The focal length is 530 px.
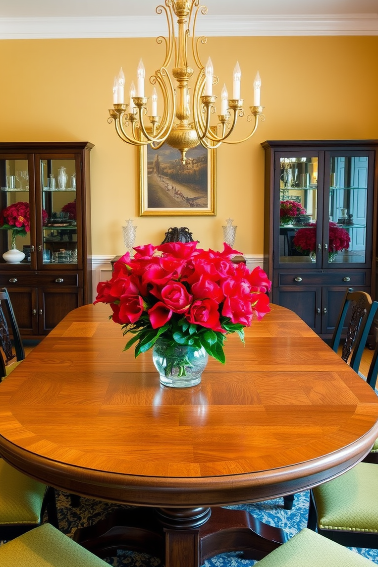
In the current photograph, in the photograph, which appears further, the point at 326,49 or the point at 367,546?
the point at 326,49

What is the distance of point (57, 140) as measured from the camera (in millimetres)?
4889

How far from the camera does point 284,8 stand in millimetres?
4471

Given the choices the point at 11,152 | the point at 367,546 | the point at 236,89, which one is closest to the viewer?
the point at 367,546

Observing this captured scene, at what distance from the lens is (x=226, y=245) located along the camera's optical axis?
1.88 metres

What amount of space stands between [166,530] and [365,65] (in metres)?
4.53

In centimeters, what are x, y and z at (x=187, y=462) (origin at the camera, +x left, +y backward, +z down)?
(1, -132, 44)

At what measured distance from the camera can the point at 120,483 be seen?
1263 millimetres

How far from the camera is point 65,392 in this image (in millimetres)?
1780

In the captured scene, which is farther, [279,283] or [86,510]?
[279,283]

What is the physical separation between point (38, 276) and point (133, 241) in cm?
91

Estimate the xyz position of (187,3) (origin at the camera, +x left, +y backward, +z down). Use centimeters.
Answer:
(1, -235, -128)

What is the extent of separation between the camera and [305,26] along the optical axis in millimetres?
4726

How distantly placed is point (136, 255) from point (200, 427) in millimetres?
598

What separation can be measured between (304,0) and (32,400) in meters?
4.03

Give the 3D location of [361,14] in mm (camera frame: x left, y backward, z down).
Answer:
(-1543, -4653, -2404)

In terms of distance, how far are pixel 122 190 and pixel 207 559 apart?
11.7 ft

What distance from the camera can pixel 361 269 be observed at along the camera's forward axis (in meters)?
4.76

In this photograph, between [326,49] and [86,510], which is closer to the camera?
[86,510]

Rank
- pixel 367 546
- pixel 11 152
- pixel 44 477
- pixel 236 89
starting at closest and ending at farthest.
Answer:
pixel 44 477, pixel 367 546, pixel 236 89, pixel 11 152

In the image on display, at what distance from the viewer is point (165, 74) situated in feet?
7.85

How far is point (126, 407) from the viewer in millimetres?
1655

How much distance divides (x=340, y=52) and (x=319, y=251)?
1865 millimetres
